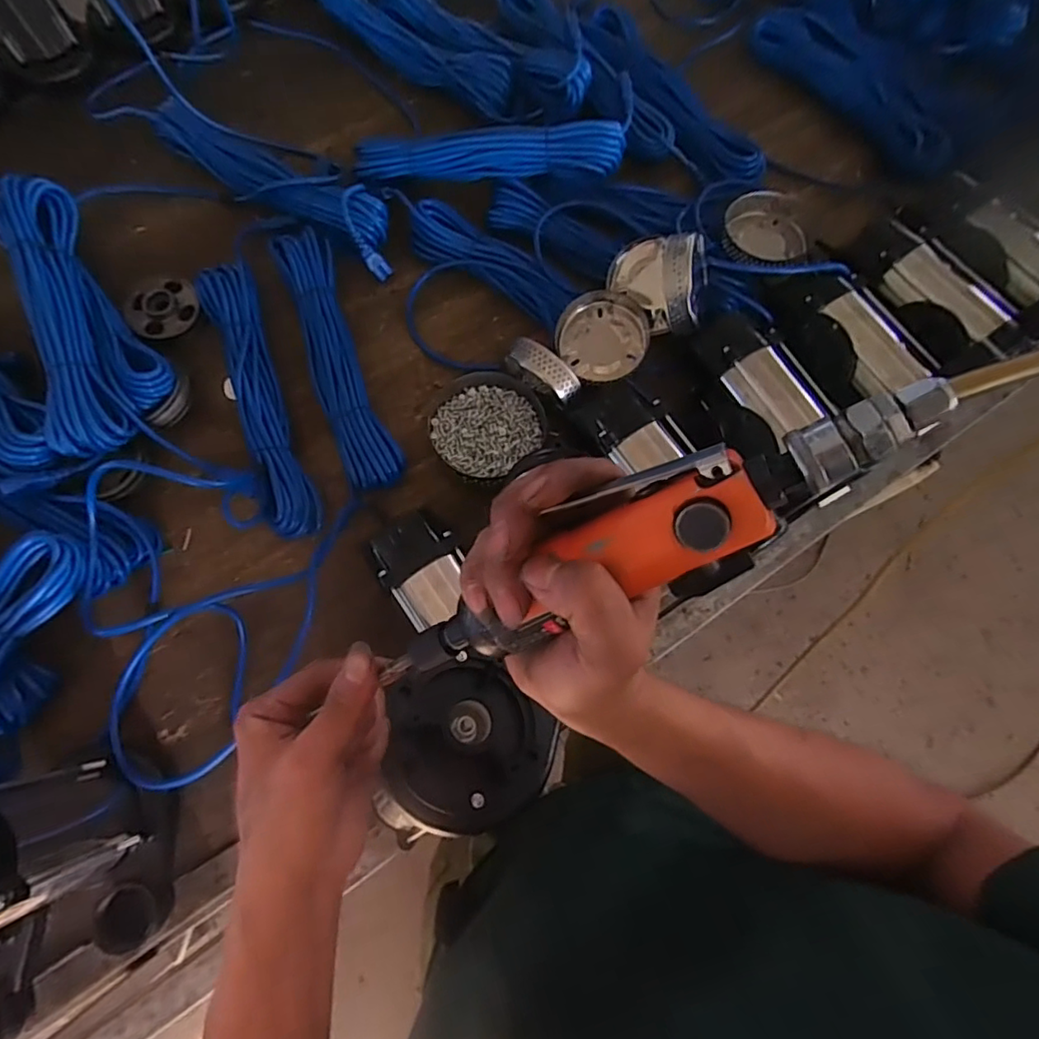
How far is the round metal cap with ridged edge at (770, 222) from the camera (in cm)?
68.8
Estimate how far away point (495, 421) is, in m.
0.657
